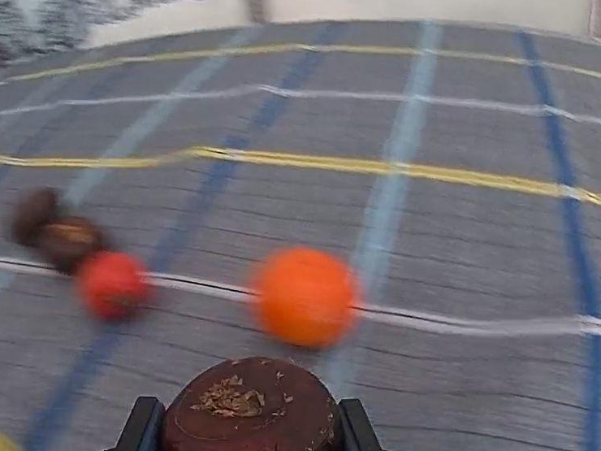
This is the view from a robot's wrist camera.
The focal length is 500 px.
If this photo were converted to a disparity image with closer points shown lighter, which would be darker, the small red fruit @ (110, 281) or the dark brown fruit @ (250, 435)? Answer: the small red fruit
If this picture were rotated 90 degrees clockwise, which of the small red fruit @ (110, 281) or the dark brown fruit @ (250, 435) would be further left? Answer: the dark brown fruit
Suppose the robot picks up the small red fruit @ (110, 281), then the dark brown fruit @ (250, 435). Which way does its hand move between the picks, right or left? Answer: right
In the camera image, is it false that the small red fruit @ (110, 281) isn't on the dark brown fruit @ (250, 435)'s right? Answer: no
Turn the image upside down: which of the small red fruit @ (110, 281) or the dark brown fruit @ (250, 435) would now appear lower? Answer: the small red fruit
